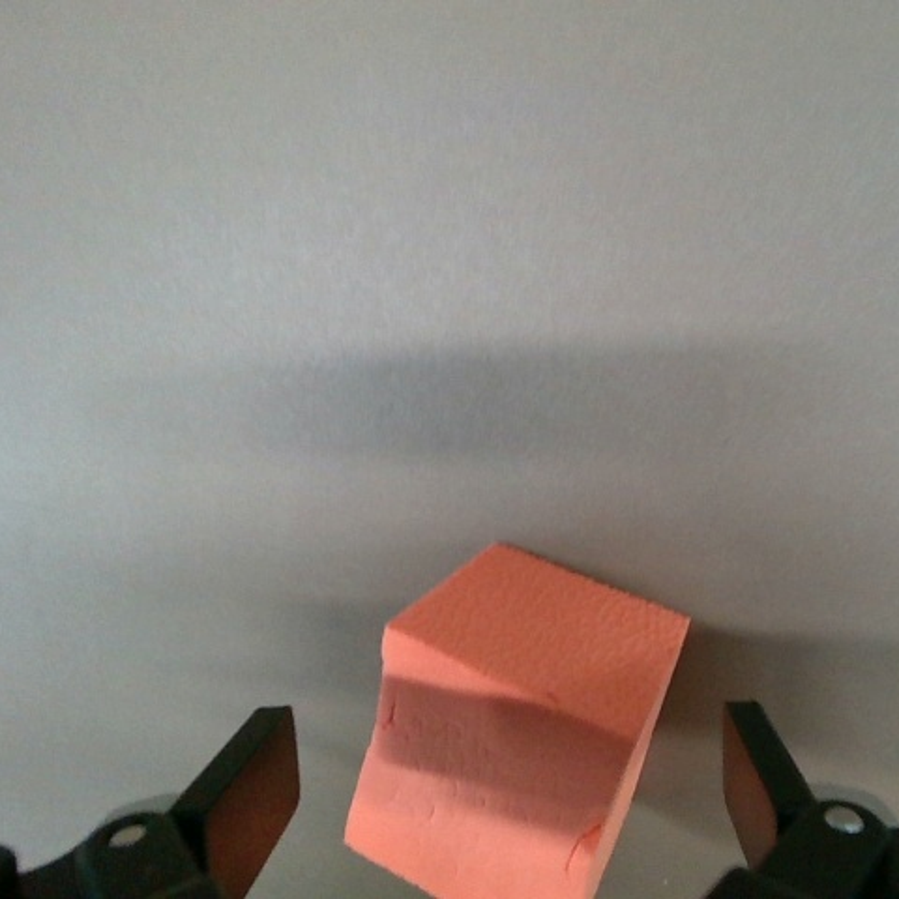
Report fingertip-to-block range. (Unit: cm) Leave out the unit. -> 1.5
